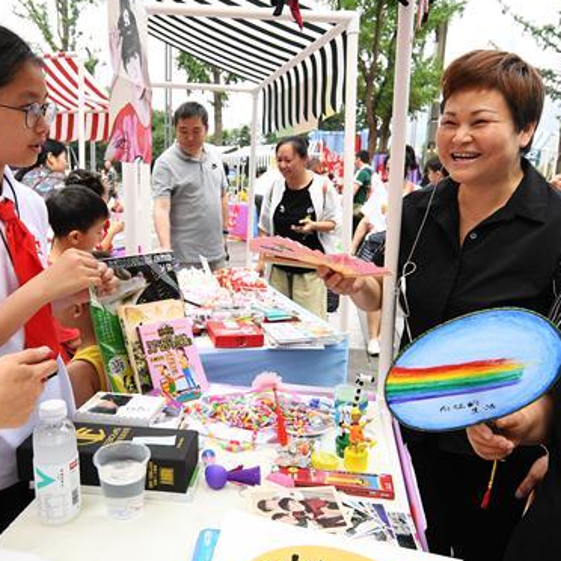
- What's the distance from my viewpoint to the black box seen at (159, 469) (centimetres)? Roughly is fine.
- I'd estimate 107 centimetres.
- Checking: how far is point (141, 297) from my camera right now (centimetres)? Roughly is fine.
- Its depth is about 147 centimetres.
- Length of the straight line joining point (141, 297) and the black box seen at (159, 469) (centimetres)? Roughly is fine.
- Roughly 50 centimetres.
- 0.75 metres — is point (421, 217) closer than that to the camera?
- no
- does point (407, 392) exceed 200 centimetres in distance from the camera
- no
